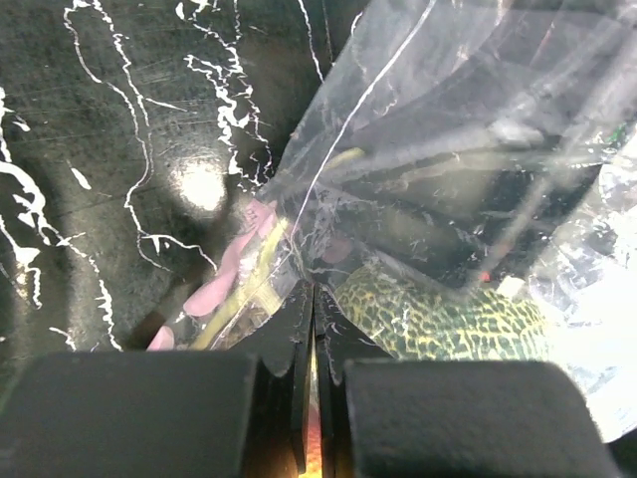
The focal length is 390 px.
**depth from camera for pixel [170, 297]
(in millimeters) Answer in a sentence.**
Seen from the camera, pixel [170, 297] lies at a depth of 194 millimetres.

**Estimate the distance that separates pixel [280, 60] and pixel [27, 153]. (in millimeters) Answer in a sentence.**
The distance from pixel [280, 60] to pixel [27, 153] is 119 millimetres.

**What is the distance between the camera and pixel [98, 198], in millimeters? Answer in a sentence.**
Along the camera's viewing axis, pixel [98, 198] is 171 millimetres out.

